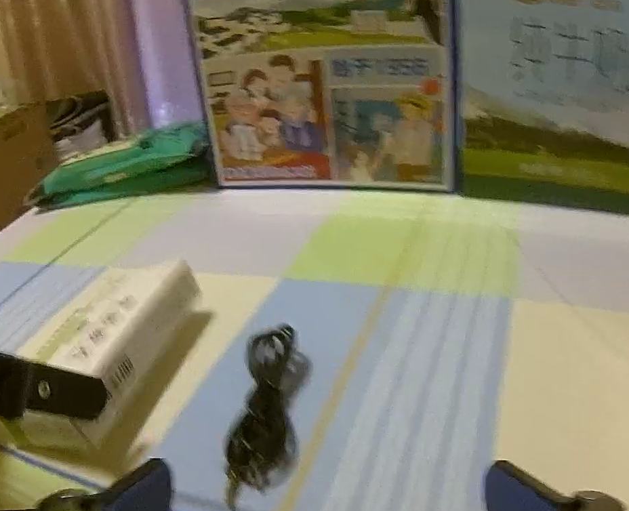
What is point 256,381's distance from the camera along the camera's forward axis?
0.23 m

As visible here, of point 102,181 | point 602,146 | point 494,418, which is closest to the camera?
point 494,418

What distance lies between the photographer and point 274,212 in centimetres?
42.0

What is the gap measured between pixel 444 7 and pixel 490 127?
10.2 centimetres

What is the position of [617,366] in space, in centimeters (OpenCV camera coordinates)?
(15.4, 5.1, 22.1)

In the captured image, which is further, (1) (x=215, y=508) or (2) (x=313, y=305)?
(2) (x=313, y=305)

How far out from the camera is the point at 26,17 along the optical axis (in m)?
1.48

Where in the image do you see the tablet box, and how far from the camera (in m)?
(119, 343), 0.218 m

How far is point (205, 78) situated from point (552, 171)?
30.4 cm

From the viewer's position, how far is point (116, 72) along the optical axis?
55.79 inches

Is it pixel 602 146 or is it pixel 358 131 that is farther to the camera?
pixel 358 131

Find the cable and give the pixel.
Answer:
(265, 411)

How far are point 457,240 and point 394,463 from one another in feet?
0.64

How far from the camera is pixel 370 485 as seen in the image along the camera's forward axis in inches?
7.20

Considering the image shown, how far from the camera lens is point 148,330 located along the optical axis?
0.24m

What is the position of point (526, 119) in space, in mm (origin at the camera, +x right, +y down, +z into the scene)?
(162, -111, 364)

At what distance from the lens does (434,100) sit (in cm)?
38.4

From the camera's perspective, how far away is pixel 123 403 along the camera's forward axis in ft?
0.70

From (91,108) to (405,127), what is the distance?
1.27 meters
